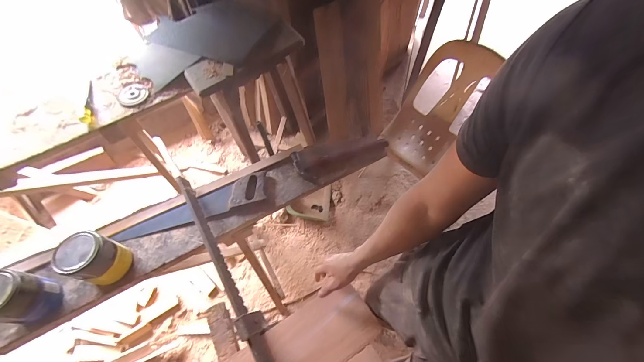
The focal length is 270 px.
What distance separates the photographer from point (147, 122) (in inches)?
63.03

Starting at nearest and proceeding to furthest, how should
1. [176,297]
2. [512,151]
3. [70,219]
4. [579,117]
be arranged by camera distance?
[579,117], [512,151], [176,297], [70,219]

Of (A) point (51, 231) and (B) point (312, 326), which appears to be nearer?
(B) point (312, 326)

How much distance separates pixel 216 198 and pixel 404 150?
0.90m

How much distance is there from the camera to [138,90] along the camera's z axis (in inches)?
33.88

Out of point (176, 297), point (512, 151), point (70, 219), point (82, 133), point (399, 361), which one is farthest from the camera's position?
point (70, 219)

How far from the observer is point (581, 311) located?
21.5 centimetres

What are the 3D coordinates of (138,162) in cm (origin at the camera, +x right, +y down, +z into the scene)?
(-115.1, -11.3, 170.5)

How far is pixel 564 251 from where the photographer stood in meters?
0.21

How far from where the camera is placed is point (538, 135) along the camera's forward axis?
0.729ft

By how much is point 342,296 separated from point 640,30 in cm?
64.6

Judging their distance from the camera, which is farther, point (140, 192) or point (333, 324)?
point (140, 192)

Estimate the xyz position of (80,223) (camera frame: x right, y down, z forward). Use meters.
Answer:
(-1.292, 0.228, 1.458)

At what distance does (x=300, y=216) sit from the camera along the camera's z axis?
1.47 m

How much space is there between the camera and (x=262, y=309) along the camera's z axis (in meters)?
1.27

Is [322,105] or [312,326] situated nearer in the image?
[312,326]

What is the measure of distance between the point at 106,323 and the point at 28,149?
86.1 centimetres

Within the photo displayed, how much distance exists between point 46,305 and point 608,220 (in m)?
1.00

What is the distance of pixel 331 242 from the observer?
1.44 meters

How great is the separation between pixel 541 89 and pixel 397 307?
1.506 feet

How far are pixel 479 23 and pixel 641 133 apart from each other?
5.216 feet

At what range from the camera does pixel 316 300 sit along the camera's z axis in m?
0.67

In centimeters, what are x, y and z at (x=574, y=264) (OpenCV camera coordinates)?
(19.0, 6.3, 20.5)
